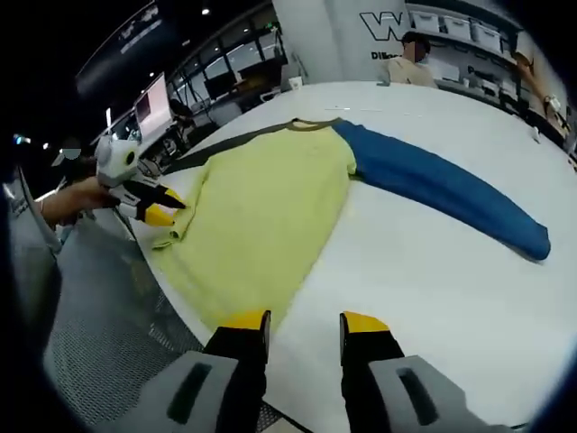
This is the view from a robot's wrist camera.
Can you tell how far point (328, 135) is from the camera, in millimetres? No need to be exact. Answer: Looks like 341mm.
depth of the table at pixel (433, 271)
[millimetres] No need to be exact. Answer: The table at pixel (433, 271) sits about 136mm away.
What's the z-distance of point (323, 386) from the camera, in millimetres? No need to be exact. Answer: The camera is 102mm from point (323, 386).
